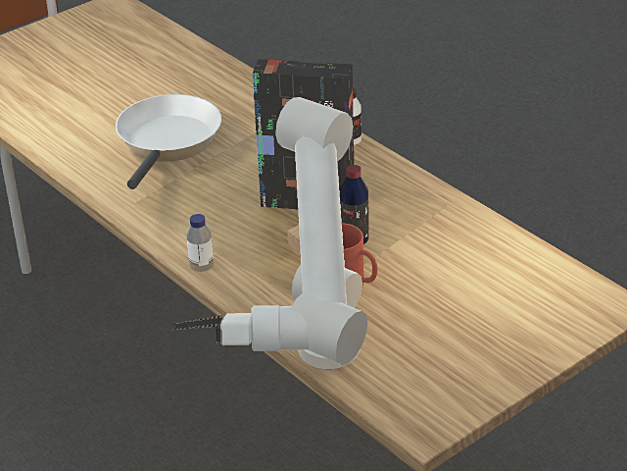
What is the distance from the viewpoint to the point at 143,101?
338.3 cm

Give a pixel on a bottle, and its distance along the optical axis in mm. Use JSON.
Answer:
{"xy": [355, 200], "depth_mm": 2911}

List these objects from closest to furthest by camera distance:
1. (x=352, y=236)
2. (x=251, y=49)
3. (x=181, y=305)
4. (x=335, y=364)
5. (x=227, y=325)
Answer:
1. (x=227, y=325)
2. (x=335, y=364)
3. (x=352, y=236)
4. (x=181, y=305)
5. (x=251, y=49)

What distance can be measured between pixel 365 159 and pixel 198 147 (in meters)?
0.373

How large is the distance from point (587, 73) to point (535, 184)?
0.704 meters

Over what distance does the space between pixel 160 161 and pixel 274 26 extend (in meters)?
2.095

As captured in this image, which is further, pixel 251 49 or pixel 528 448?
pixel 251 49

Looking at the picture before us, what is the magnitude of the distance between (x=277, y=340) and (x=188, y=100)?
1286mm

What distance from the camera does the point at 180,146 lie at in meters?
3.294

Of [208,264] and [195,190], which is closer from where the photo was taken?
[208,264]

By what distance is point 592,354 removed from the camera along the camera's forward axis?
8.834ft

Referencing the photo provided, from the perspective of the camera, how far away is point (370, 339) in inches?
107.96

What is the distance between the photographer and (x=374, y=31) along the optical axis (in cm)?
519.7

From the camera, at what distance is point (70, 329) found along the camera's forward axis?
3913mm

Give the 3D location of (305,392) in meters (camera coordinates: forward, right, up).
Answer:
(3.684, -0.021, -0.394)

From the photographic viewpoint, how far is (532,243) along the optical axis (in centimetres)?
296.7

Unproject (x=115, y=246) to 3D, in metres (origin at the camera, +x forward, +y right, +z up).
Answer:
(4.206, -0.571, -0.032)

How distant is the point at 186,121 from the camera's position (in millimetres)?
3382
